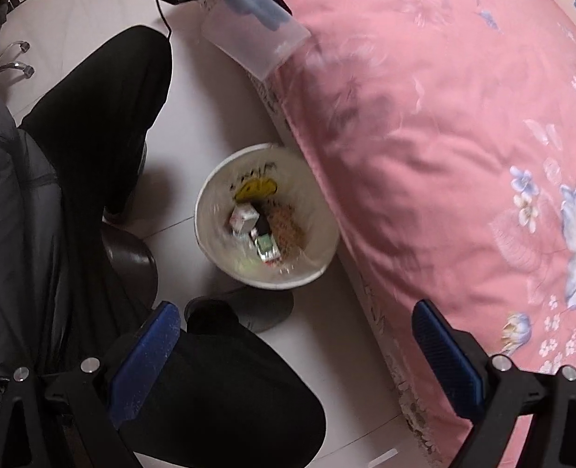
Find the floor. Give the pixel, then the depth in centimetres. 353,405, 68 cm
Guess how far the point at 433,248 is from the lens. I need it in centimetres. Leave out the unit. 25
